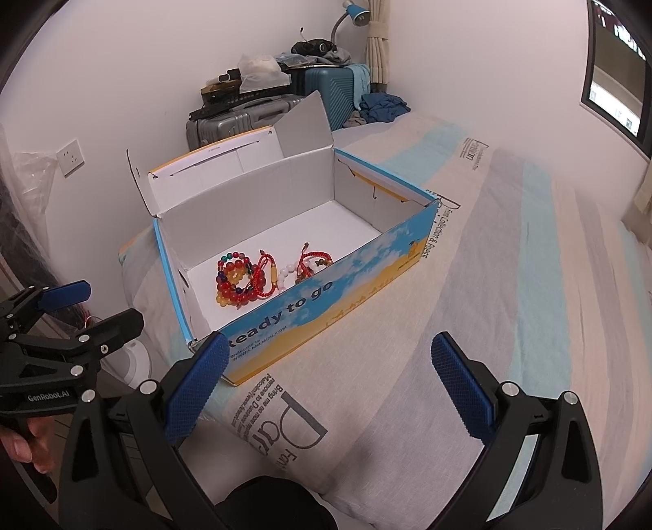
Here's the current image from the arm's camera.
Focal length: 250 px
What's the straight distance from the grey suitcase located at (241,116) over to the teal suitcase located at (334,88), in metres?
approximately 0.448 m

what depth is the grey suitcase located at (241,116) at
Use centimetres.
approximately 62.6 cm

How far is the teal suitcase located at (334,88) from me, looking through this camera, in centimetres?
approximately 83.9 cm

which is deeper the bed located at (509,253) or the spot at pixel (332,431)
the bed located at (509,253)

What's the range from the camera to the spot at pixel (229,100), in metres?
approximately 0.649 m

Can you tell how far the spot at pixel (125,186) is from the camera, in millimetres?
approximately 628 mm

